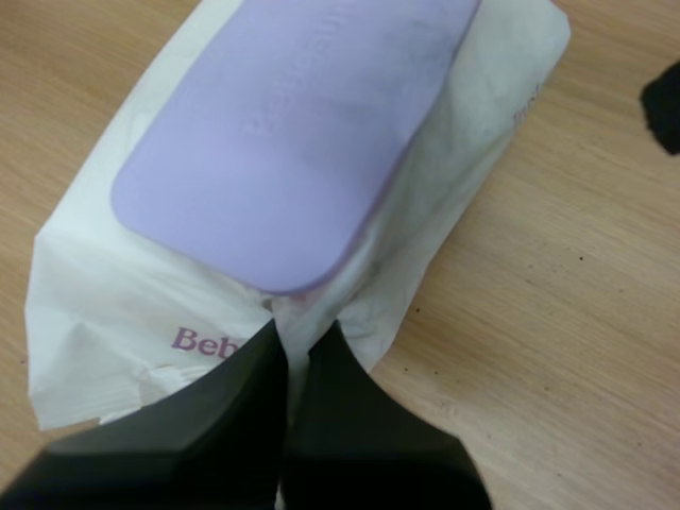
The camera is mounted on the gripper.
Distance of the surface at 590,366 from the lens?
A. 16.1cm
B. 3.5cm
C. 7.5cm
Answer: A
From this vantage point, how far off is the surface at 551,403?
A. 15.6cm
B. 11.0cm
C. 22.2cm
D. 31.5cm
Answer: A
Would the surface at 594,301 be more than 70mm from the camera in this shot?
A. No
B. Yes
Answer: B
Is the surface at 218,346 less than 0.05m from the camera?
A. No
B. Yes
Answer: A
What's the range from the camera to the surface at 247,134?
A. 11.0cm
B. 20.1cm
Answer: A
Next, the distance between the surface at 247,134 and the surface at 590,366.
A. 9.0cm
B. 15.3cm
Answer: B
